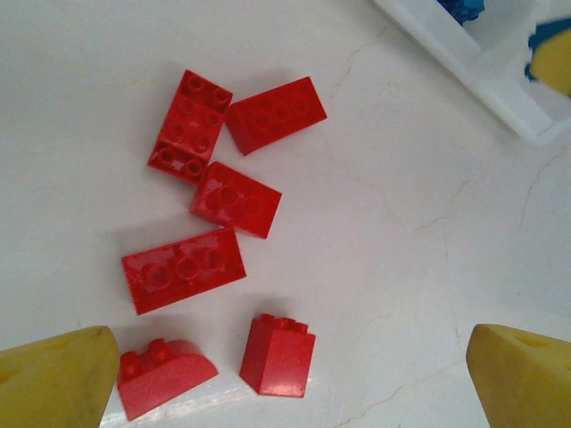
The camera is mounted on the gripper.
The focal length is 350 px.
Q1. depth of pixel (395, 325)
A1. 291 millimeters.

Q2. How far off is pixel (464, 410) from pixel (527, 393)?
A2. Around 313 millimeters, point to point.

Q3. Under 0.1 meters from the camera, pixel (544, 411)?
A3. Yes

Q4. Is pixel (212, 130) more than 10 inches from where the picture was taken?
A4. No

